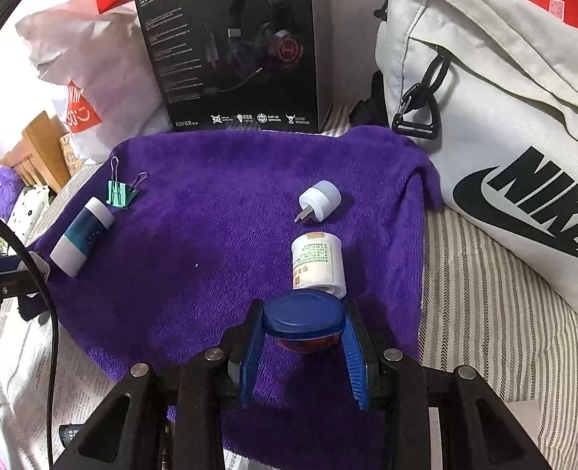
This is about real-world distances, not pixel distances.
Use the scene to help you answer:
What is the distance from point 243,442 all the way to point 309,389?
0.153 feet

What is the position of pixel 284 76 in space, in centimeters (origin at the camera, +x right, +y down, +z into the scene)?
(-0.6, -16.0, 21.8)

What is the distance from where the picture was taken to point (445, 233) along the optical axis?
0.543 feet

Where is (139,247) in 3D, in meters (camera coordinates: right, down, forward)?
(-0.127, 0.009, 0.186)

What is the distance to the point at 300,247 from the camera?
0.442 feet

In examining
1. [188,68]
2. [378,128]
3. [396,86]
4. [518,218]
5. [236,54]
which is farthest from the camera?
[188,68]

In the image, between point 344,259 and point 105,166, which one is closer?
point 344,259

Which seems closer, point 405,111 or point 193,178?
point 405,111

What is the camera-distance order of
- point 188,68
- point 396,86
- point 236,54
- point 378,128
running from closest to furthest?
1. point 396,86
2. point 378,128
3. point 236,54
4. point 188,68

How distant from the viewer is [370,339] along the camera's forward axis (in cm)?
8.6

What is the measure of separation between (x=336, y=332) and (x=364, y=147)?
0.139 m

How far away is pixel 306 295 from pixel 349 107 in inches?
11.44

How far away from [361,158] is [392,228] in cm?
6.0

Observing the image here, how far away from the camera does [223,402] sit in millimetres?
63

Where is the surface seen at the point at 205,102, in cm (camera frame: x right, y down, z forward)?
(-10.4, -16.2, 26.6)

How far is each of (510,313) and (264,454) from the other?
0.179 m

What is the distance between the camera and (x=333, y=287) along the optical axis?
0.396 ft

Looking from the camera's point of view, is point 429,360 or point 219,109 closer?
point 429,360

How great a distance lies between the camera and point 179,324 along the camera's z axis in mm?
141

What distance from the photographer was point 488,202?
0.425ft

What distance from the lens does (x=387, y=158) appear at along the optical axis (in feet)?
0.549

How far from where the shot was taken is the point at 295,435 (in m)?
0.095

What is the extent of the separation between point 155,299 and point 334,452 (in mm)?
147
